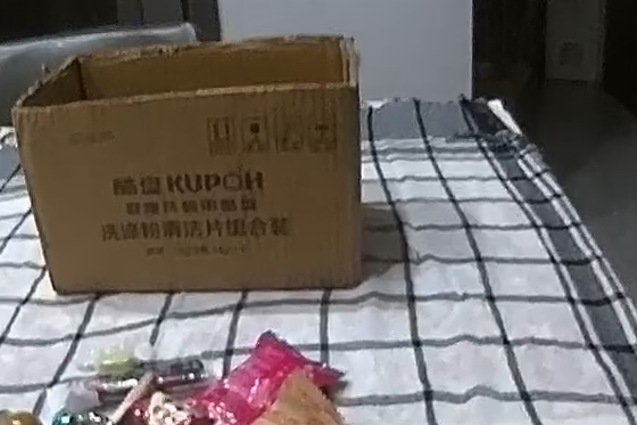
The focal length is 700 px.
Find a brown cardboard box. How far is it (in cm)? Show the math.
Location: (199, 165)
Endpoints: (26, 177), (358, 159)
Apparent span = √((358 − 26)² + (177 − 159)²) = 332 px
Actual span ≈ 22.7 cm
Depth = focal length × actual span ÷ apparent span = 700 × 22.7 ÷ 332 = 47.9 cm
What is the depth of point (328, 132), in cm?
43.0
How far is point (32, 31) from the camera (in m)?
3.47
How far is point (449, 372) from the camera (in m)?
0.41
